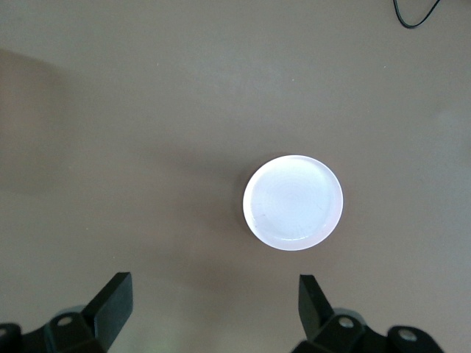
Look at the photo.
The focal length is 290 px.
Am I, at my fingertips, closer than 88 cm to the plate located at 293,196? yes
